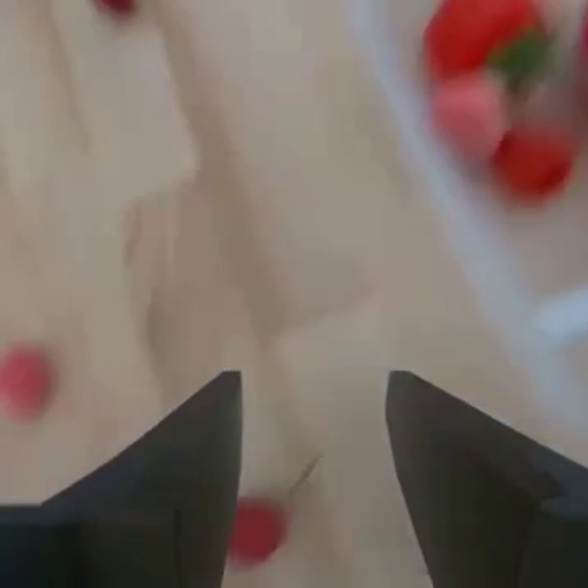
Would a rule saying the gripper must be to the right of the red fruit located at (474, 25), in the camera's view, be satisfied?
no
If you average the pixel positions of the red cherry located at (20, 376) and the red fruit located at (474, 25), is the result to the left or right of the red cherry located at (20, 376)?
right
